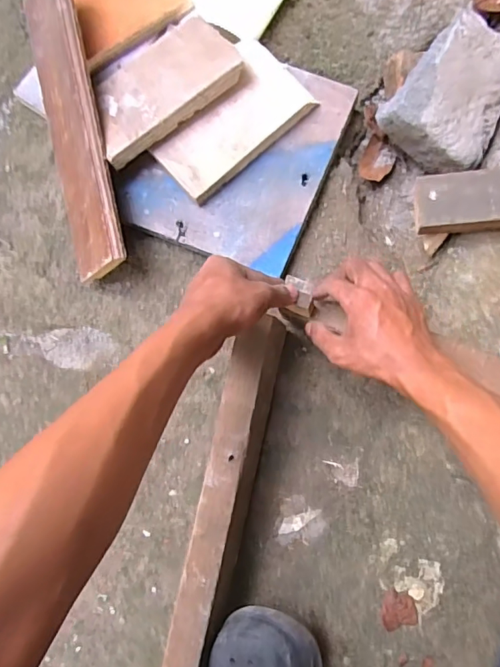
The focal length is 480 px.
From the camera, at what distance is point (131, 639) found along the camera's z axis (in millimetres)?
533

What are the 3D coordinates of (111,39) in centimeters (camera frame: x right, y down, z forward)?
(-16.1, -34.6, 64.2)

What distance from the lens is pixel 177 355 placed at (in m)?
0.344

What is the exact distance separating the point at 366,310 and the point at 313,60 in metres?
0.394

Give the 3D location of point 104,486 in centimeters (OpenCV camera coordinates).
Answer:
(-8.1, 8.7, 26.9)

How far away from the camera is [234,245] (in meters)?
0.579

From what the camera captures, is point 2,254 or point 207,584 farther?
point 2,254

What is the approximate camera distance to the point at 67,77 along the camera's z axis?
23.73 inches

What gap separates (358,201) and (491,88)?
0.180 meters

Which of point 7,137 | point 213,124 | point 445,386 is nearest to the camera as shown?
point 445,386

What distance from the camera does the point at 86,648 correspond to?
532mm

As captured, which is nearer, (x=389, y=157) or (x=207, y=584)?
(x=207, y=584)

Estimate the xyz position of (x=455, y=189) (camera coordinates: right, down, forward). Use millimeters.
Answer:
(224, -153, 524)

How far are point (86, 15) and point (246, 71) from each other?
0.704 ft

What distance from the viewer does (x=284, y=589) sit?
512 millimetres

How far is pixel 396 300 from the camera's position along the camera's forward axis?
0.423 m

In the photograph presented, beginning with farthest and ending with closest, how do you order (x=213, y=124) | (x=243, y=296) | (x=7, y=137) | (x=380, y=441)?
(x=7, y=137)
(x=213, y=124)
(x=380, y=441)
(x=243, y=296)

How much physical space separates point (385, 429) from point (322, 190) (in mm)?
296

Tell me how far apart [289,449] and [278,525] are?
8.7 cm

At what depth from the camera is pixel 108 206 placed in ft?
1.852

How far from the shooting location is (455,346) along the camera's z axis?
0.471m

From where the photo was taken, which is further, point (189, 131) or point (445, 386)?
point (189, 131)

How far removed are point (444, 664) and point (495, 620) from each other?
7.3 centimetres
